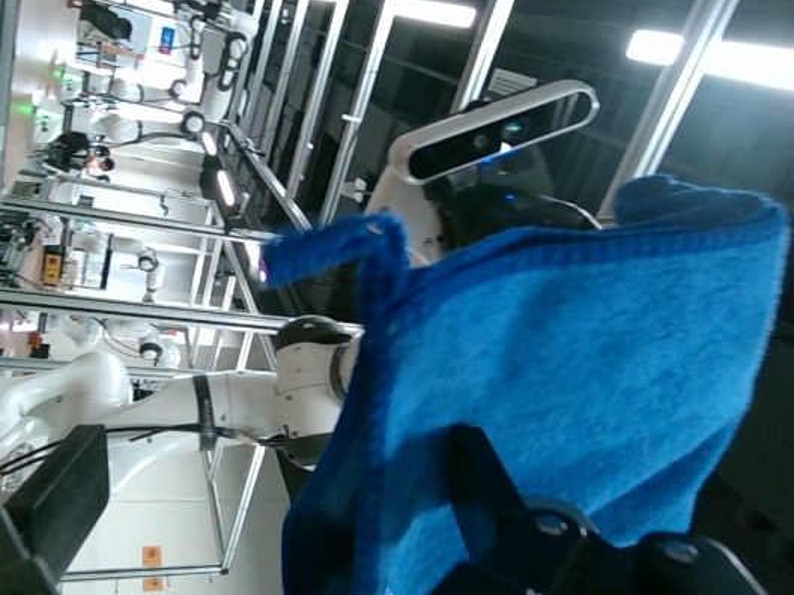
pre-approach fingertip alignment for the towel at pixel 554,386: right by 7 centimeters, up by 3 centimeters
the towel at pixel 554,386 observed depth: 14 centimeters
